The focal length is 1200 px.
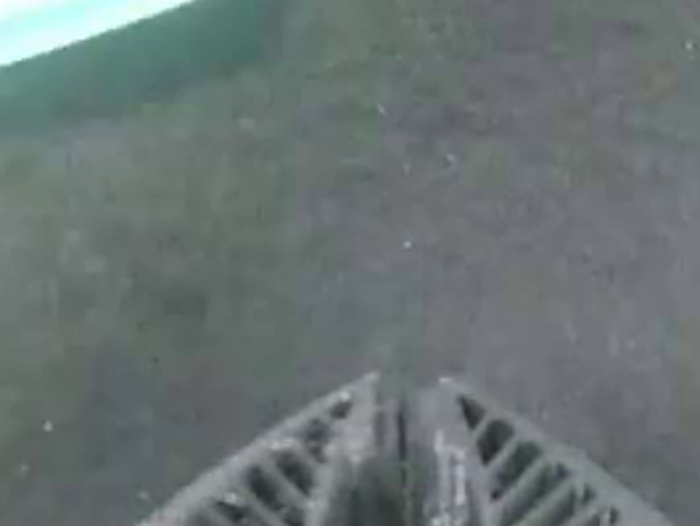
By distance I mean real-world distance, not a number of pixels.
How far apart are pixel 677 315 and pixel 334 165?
63 mm

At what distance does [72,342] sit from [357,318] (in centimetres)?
4.3

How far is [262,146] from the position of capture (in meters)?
0.204

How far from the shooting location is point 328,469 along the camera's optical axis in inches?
4.70

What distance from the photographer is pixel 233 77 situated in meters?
0.209

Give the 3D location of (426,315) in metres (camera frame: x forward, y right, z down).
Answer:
(0.193, 0.012, 0.009)

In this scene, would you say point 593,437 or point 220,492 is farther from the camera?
point 593,437

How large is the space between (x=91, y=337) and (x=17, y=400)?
0.046 feet

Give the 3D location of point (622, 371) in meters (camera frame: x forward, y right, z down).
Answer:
(0.189, 0.044, 0.017)

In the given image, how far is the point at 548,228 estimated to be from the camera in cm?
19.9

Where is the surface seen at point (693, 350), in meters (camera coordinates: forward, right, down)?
(0.191, 0.056, 0.014)

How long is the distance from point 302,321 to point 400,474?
0.067 m

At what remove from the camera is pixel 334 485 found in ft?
0.384

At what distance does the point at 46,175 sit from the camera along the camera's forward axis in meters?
0.201

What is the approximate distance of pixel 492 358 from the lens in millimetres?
190

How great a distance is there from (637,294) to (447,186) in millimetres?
37

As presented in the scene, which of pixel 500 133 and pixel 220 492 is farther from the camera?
pixel 500 133

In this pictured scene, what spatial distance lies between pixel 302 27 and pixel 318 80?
0.011m

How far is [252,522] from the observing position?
0.112 meters

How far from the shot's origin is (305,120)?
0.206 m
